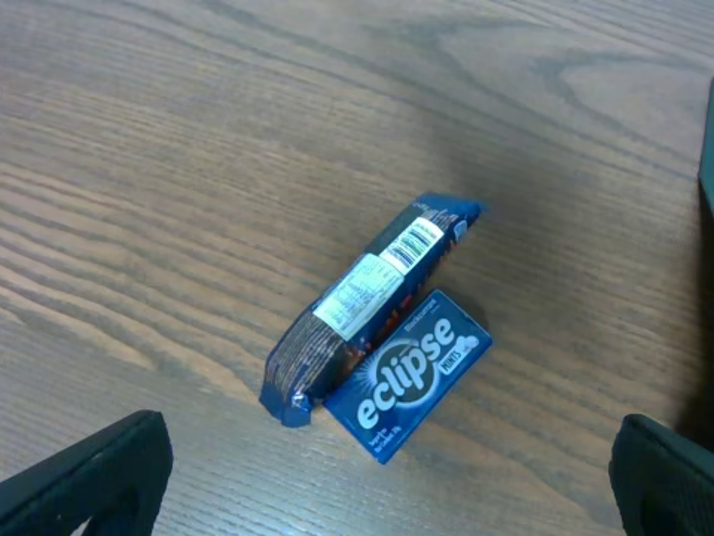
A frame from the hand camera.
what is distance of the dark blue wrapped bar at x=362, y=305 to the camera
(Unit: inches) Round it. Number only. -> 9
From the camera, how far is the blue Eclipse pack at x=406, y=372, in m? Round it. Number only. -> 0.22
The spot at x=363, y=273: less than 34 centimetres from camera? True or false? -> true
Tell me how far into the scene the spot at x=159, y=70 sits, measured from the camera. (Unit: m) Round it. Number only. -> 0.31
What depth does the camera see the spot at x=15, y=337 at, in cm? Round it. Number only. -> 26
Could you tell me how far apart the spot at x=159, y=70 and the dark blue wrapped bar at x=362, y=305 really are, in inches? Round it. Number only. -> 8
